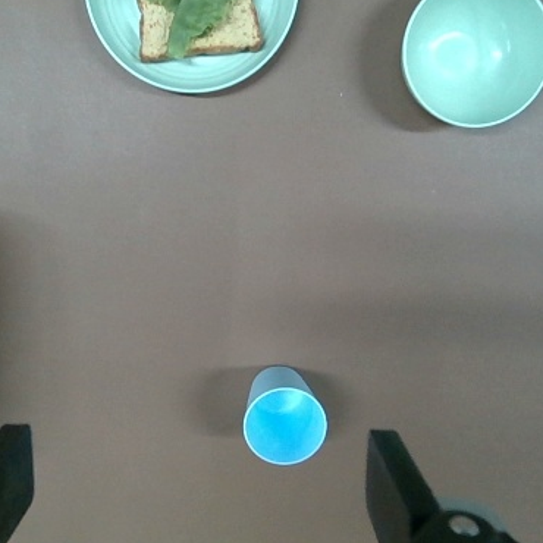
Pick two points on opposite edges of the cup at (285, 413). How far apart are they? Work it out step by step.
Real size ~ 9.6 cm
Endpoints: (285, 367), (285, 464)
Size in the image = 464 - 367 = 97 px
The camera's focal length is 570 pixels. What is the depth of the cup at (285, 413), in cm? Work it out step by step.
Distance from the camera = focal length * real size / size in the image = 570 * 9.6 / 97 = 56.4 cm
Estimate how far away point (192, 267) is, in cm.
58.7
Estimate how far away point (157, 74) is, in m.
0.55
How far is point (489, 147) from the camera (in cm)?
57.0
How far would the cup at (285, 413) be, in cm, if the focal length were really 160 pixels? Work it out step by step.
Distance from the camera = focal length * real size / size in the image = 160 * 9.6 / 97 = 15.8 cm
